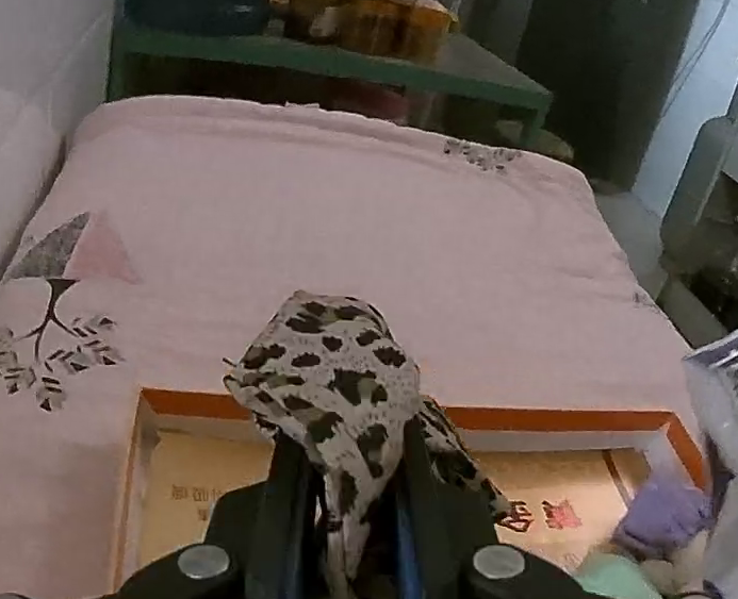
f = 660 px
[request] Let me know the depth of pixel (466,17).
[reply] 2.238m
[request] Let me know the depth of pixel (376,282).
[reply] 0.463m
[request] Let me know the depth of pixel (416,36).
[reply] 1.105m
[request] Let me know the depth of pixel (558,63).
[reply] 2.101m
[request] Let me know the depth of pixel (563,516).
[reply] 0.314m
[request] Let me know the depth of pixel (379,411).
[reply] 0.101m
